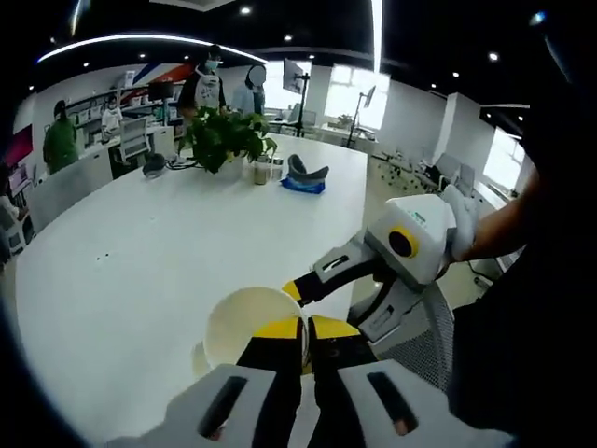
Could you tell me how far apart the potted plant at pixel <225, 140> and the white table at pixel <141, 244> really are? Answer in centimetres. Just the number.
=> 45
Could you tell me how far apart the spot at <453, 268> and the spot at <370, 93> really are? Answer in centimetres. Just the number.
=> 255
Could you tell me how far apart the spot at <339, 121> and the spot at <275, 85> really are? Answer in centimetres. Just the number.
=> 264
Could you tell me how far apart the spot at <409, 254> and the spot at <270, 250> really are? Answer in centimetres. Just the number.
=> 38
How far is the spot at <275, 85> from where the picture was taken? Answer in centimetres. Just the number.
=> 478
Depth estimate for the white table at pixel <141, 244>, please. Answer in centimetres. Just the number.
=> 40
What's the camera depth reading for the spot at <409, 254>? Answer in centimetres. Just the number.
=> 13
